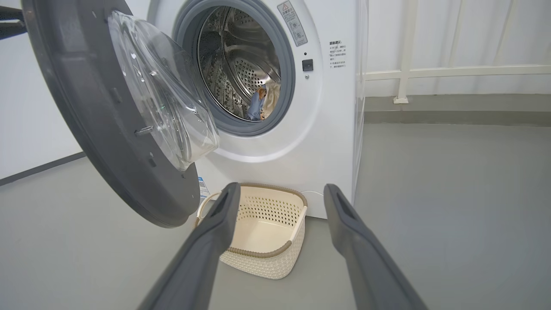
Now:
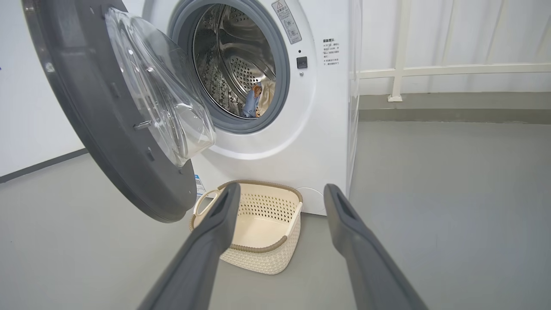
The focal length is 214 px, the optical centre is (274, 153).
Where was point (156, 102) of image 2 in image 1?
[159, 105]
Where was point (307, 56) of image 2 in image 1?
[312, 58]
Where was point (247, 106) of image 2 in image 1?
[251, 108]
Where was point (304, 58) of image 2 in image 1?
[310, 61]
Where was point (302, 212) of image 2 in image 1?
[306, 216]
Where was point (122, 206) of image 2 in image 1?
[126, 207]
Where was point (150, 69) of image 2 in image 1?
[153, 72]
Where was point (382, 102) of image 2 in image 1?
[388, 104]
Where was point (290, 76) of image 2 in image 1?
[296, 78]
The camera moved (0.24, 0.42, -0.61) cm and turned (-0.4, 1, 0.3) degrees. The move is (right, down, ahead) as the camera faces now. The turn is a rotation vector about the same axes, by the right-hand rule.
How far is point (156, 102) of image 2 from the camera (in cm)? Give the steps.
In image 1: (159, 105)
Lens distortion: small
Corrected for the turn = (159, 105) rotated by (0.4, -1, -0.3) degrees = (154, 104)
Shift in x = 154 - 156 = -2 px, too small to triangulate
Estimated depth ≈ 30.9 cm
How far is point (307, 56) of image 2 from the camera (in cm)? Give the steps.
In image 1: (312, 58)
Lens distortion: small
Corrected for the turn = (312, 58) rotated by (0.4, -1, -0.3) degrees = (308, 56)
Shift in x = 308 - 307 = 1 px, too small to triangulate
Estimated depth ≈ 41.9 cm
